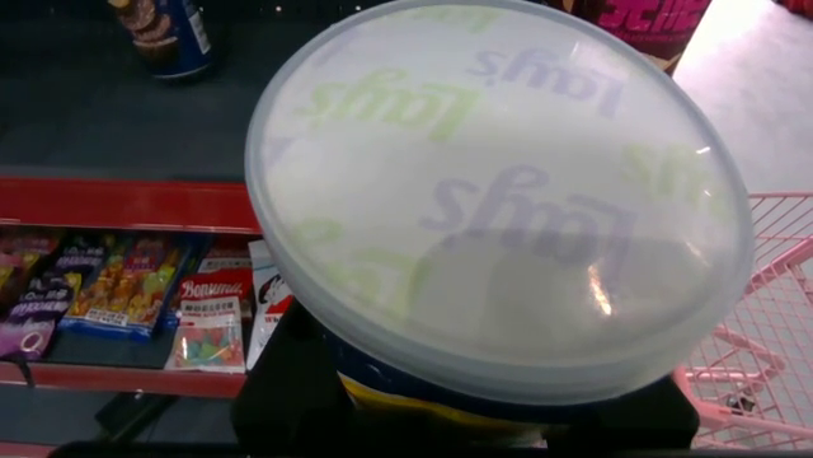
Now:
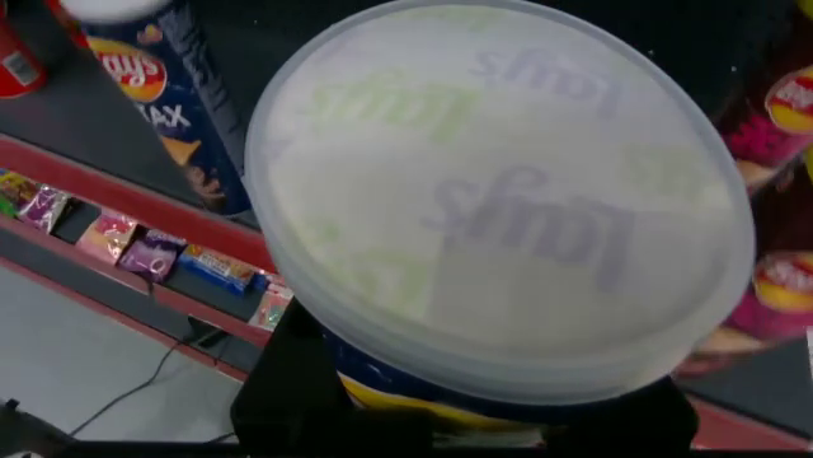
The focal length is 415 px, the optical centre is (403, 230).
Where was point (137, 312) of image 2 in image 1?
[21, 432]
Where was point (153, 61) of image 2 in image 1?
out of view
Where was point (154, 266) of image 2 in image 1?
[26, 344]
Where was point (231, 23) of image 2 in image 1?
[64, 21]
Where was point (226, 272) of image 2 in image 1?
[124, 321]
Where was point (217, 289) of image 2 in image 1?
[116, 343]
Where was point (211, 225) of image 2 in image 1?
[60, 181]
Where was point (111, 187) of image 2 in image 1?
out of view
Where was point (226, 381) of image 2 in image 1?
out of view
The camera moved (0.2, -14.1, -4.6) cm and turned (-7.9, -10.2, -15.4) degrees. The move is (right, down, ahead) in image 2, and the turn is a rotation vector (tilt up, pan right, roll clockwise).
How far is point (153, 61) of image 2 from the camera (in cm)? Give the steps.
In image 1: out of view, so can't triangulate
Depth ~ 25.3 cm
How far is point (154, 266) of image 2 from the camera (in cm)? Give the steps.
In image 1: (26, 344)
Lens distortion: small
With the camera's turn undone = (26, 344) rotated by (7.9, 10.2, 15.4) degrees = (139, 194)
Parallax in y = 194 - 266 = -72 px
Pixels from centre = 194 - 230 = -36 px
Depth = (focal length * move down - pixels from centre * move ahead) / parallax = (415 * (-14.1) - (-36) * (-4.6)) / (-72) = (-5851.5 - 165.6) / (-72) = -6017.1 / (-72) = 83.6 cm
